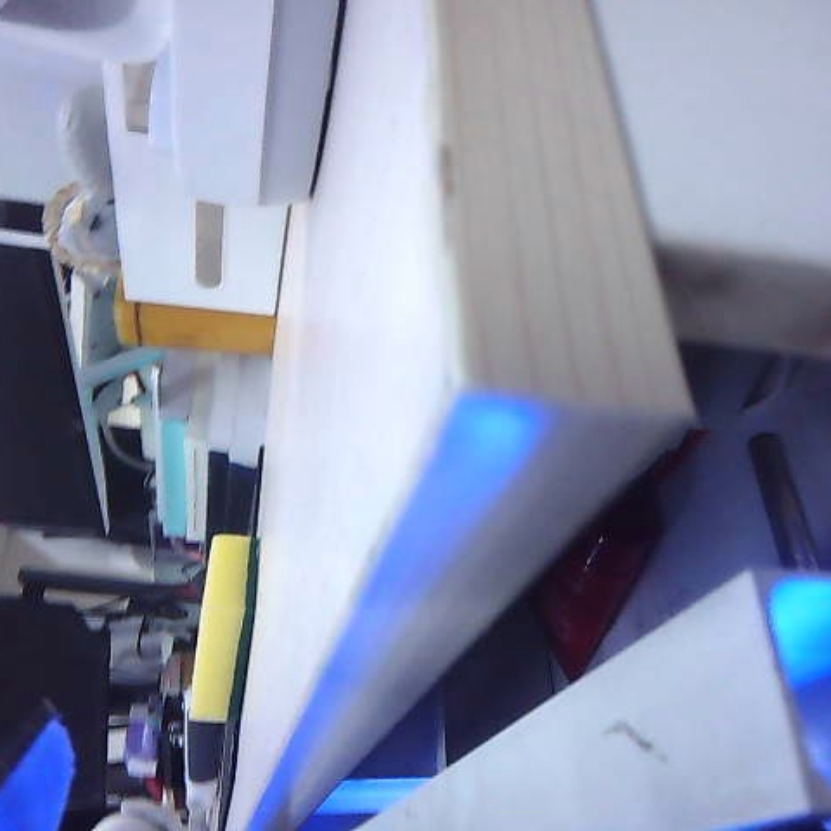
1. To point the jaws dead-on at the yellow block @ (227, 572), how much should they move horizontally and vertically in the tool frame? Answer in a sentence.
The alignment correction needed for the yellow block @ (227, 572) in the gripper's frame is 13.5 centimeters to the left and 26.7 centimeters down.
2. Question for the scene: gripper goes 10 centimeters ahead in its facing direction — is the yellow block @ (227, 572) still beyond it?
yes
